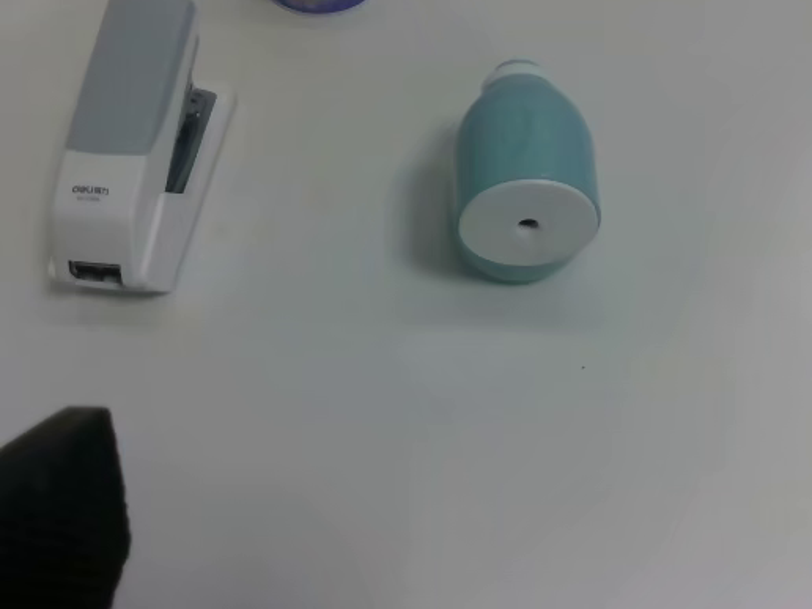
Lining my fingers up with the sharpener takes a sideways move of 0.014 m to the right.
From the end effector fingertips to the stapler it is 0.339 m.
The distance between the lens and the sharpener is 0.378 m.
